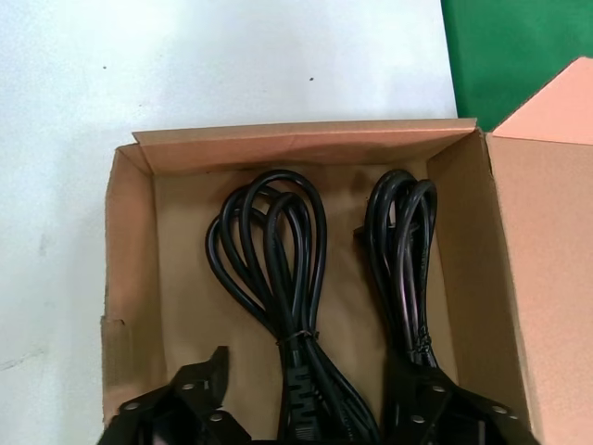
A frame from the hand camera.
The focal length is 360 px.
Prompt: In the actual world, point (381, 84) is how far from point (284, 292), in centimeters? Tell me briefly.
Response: Point (284, 292) lies at a distance from point (381, 84) of about 15.7 centimeters.

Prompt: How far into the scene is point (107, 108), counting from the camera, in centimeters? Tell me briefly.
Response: In camera coordinates, point (107, 108) has a depth of 20.6 centimeters.

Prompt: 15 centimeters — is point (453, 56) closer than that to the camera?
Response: no

